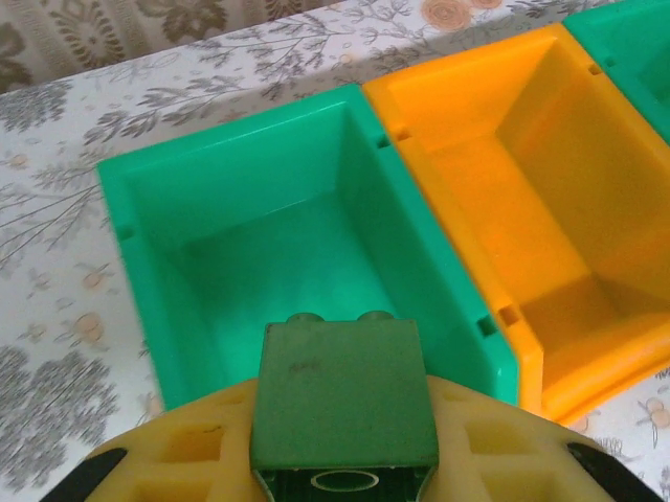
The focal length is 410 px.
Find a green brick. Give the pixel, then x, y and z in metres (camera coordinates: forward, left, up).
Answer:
(340, 392), at (0.071, 0.000, -0.025)

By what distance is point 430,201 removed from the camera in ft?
0.56

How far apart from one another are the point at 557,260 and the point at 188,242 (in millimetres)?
219

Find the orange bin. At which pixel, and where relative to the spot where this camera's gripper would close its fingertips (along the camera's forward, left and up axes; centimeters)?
(471, 58), offset (10.7, -6.4, 13.0)

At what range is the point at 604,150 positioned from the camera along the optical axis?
0.21 meters

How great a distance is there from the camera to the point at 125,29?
281mm

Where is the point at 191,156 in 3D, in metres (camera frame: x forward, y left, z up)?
(0.172, 0.062, 0.040)

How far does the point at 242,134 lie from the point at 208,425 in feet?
0.44

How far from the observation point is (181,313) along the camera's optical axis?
16.7 cm

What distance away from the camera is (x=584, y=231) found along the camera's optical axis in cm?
24.0

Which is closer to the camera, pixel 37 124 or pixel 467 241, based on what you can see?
pixel 467 241

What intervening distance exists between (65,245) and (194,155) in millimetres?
119

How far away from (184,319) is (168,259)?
0.03m

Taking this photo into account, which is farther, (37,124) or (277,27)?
(277,27)

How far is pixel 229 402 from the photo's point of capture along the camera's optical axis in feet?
0.26

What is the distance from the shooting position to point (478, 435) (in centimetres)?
7.1

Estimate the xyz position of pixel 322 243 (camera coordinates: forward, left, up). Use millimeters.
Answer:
(240, 9, 5)

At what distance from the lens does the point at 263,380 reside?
7.3 cm

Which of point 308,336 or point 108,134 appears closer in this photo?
point 308,336
